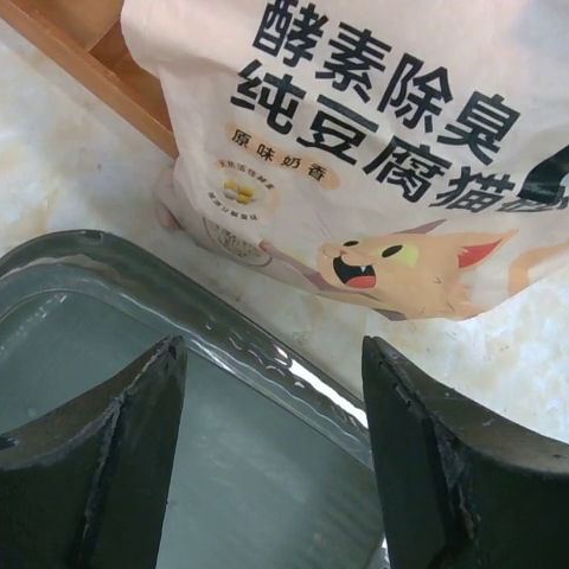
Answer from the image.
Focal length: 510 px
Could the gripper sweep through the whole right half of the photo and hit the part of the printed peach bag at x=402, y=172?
Yes
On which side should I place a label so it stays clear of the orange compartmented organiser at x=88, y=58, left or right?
Right
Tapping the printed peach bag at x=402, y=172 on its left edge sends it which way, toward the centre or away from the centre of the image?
Away from the centre
